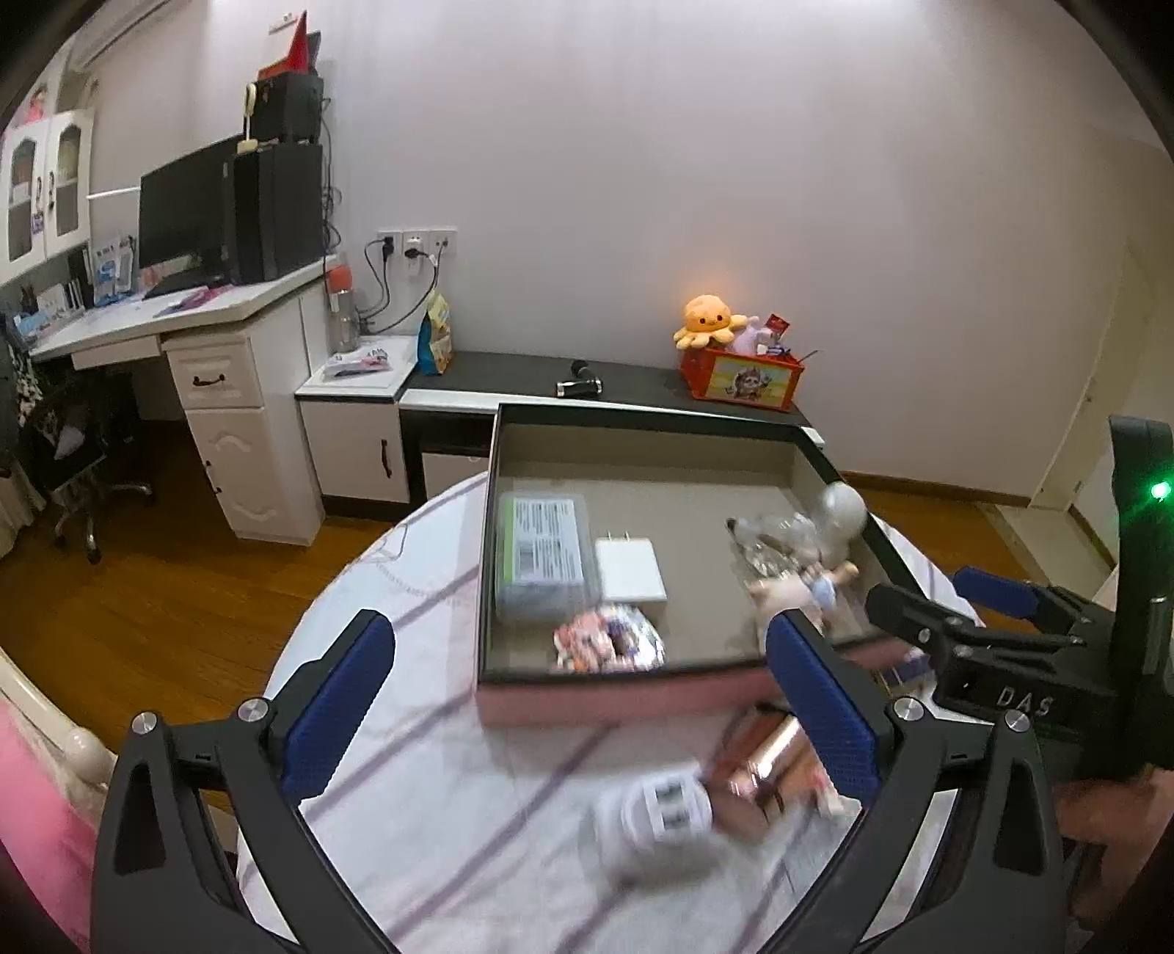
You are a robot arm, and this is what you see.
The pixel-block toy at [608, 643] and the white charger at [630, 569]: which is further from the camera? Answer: Out of the pixel-block toy at [608, 643] and the white charger at [630, 569], the one further from the camera is the white charger.
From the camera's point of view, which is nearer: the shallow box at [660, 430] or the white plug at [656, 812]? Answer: Of the shallow box at [660, 430] and the white plug at [656, 812], the shallower in depth is the white plug.
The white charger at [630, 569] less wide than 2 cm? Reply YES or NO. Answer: NO
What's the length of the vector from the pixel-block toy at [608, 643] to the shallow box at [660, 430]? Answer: The segment joining the pixel-block toy at [608, 643] and the shallow box at [660, 430] has a length of 21.0 cm.
